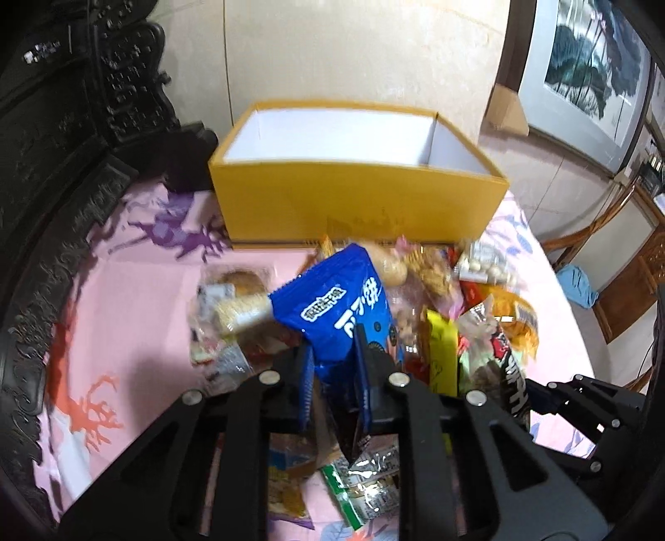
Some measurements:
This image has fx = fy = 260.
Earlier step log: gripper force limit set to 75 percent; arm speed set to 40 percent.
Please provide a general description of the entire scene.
A black gripper holds a blue packet above a pile of assorted wrapped snacks. Behind the pile is an open yellow box with a white interior, resting on a pink and white patterned cloth. Ornate dark carved furniture stands on the left, and a framed picture hangs on the wall at the upper right.
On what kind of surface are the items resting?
A pink and white patterned cloth
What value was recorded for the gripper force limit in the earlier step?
75 percent
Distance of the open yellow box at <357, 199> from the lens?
24.8 centimetres or so.
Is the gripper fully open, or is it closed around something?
Closed around a blue packet
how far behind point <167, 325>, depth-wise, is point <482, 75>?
Something like 7.6 centimetres.
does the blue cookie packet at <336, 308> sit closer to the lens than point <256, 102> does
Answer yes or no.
yes
